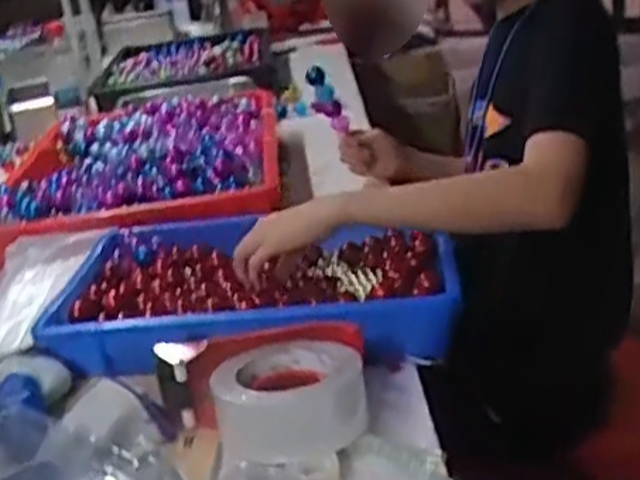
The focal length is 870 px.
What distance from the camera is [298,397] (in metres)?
0.617

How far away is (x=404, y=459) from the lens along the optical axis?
597 mm

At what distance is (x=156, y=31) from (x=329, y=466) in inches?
73.10

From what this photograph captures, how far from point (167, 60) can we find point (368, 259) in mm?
1112

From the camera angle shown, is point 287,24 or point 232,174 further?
point 287,24

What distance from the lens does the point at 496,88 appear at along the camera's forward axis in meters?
0.781

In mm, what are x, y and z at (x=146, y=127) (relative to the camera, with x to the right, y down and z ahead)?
(-245, -158, 1227)

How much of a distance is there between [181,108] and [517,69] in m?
0.731

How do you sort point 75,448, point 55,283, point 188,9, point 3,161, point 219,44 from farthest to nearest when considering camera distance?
point 188,9
point 219,44
point 3,161
point 55,283
point 75,448

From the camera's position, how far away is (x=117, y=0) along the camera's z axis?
2.393 metres

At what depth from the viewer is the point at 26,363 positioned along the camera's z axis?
73.3 cm

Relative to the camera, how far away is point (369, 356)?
711mm

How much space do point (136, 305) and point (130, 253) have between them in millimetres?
91

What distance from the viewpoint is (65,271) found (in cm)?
91.0

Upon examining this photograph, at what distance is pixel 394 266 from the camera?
0.835m

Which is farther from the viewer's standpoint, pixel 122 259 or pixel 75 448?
pixel 122 259

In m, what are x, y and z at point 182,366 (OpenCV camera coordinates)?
(-0.104, 0.096, 0.660)

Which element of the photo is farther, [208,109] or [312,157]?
[208,109]

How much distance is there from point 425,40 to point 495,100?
113.9cm

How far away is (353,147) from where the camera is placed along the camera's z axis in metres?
1.135

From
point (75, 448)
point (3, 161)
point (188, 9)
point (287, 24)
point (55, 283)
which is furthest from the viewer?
point (188, 9)

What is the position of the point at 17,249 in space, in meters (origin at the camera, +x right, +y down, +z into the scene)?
(-0.327, 0.010, 0.936)

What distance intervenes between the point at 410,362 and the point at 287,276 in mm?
170
